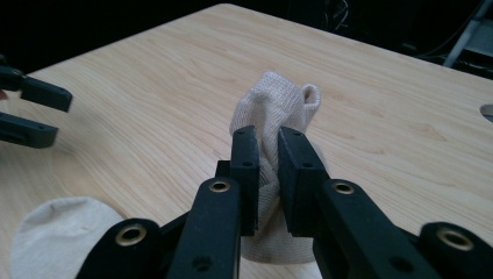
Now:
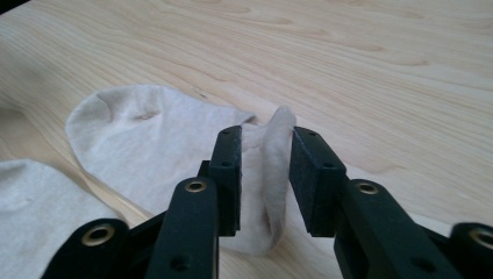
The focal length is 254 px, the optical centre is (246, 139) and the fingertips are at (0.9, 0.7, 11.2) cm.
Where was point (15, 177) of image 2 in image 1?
[75, 209]
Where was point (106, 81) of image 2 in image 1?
[143, 137]
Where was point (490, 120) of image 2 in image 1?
[421, 200]
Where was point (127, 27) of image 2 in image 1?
[160, 92]
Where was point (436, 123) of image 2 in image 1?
[386, 199]
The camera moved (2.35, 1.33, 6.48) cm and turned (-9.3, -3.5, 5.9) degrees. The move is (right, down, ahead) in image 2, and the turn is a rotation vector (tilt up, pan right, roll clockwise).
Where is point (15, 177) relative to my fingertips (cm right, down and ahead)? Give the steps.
Same point in image 1: (75, 209)
Lens distortion: small
With the camera's turn undone = (75, 209) rotated by (9.3, 3.5, -5.9) degrees = (107, 180)
Disparity in x = 107 − 15 = 92 px
Pixels from centre = 107 − 246 = -139 px
Depth = (focal length × move right − pixels from centre × move ahead) ÷ disparity = (254 × 2.35 − (-139) × 6.48) ÷ 92 = (596.9 − (-900.72)) ÷ 92 = 1497.62 ÷ 92 = 16.3 cm
Right of the camera ≈ -15.0 cm
Down from the camera ≈ 2.5 cm
Offset = (right, down, depth) − fingertips = (-15.0, 2.5, 16.3) − (0.9, 0.7, 11.2) = (-15.9, 1.8, 5.1) cm
Between the fingers? no
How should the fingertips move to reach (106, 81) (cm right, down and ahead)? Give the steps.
Same point in image 1: (143, 137)
Lens distortion: small
With the camera's turn undone = (143, 137) rotated by (9.3, 3.5, -5.9) degrees = (158, 106)
Disparity in x = 158 − 106 = 52 px
Pixels from centre = 158 − 246 = -88 px
Depth = (focal length × move right − pixels from centre × move ahead) ÷ disparity = (254 × 2.35 − (-88) × 6.48) ÷ 52 = (596.9 − (-570.24)) ÷ 52 = 1167.14 ÷ 52 = 22.4 cm
Right of the camera = (x − centre x) × depth ÷ focal length = (106 − 246) × 22.4 ÷ 254 = -12.3 cm
Down from the camera = (y − centre y) × depth ÷ focal length = (81 − 139) × 22.4 ÷ 254 = -5.1 cm
Offset = (right, down, depth) − fingertips = (-12.3, -5.1, 22.4) − (0.9, 0.7, 11.2) = (-13.2, -5.8, 11.2) cm
Between the fingers? no
